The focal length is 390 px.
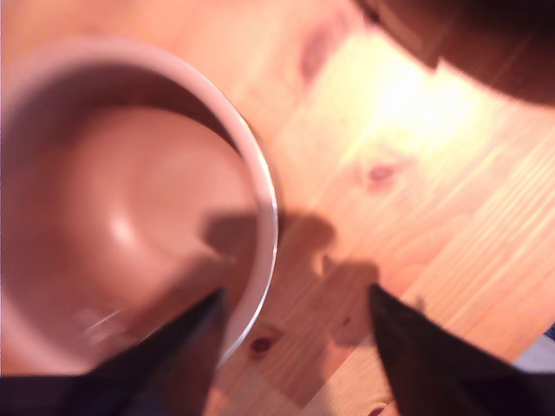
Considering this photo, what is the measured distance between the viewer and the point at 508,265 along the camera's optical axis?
25.4cm

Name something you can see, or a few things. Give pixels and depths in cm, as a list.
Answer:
- bare counter (433, 174): 25.1 cm
- metallic pot (121, 225): 27.2 cm

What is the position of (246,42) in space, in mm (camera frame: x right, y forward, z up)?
(-22, 254, 106)

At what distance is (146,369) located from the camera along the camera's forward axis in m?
0.08

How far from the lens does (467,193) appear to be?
0.25 m

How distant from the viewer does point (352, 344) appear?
0.28 metres

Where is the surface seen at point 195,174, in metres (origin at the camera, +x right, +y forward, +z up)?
(-0.058, 0.266, 0.022)

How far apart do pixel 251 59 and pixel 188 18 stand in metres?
0.05

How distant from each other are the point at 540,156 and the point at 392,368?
198mm

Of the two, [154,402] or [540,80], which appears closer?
[154,402]

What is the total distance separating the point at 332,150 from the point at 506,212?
0.381ft

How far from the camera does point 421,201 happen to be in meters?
0.26

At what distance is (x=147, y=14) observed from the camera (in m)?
0.26

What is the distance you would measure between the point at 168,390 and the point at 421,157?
212 millimetres

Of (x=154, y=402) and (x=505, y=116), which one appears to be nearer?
(x=154, y=402)

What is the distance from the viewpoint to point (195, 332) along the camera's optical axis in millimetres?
101

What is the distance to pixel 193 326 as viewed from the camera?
0.10 m
